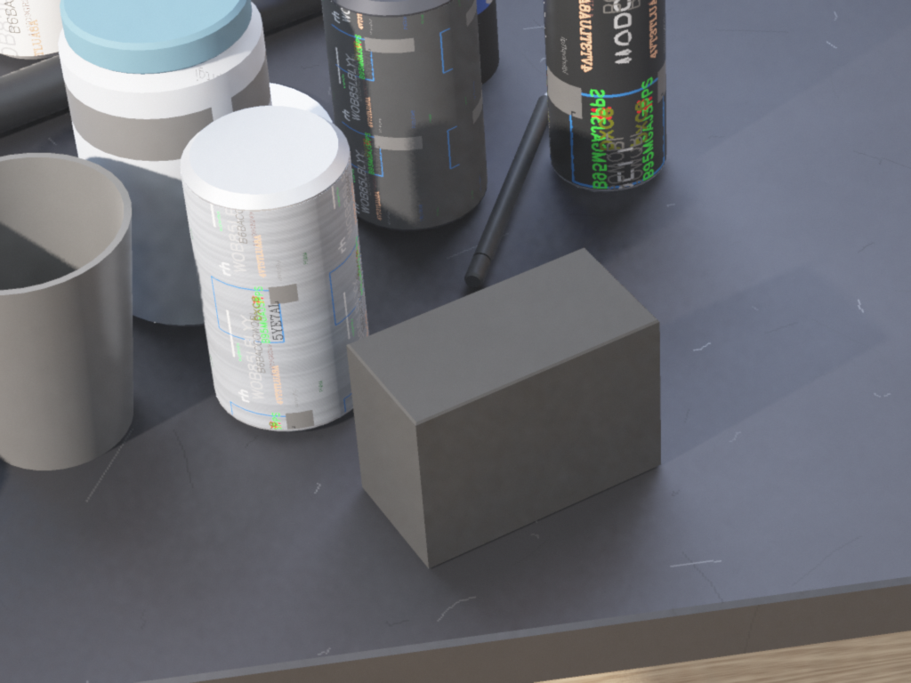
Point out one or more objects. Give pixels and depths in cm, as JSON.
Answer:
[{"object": "box", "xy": [506, 405], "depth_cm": 98.1}]

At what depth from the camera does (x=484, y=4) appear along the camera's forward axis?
4.037ft

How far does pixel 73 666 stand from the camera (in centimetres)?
98.4

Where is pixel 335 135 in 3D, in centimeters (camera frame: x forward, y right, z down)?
(102.3, -4.7, -8.0)

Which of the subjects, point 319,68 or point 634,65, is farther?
point 319,68

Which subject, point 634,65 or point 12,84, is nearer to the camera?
point 634,65

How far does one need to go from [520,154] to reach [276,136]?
0.653 feet

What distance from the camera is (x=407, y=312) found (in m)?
1.13

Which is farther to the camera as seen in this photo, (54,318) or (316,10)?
(316,10)

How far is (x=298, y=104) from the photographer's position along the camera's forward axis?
124.5 cm

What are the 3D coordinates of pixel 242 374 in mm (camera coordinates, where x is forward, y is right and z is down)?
(1056, -86, 13)

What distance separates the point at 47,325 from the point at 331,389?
0.12 m

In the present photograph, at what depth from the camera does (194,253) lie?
103.9 centimetres

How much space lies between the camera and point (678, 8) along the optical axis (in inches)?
50.99

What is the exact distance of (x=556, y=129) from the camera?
1.17 m

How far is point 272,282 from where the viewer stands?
1020 millimetres

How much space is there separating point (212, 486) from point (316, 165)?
0.461 ft

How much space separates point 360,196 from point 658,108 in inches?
5.43
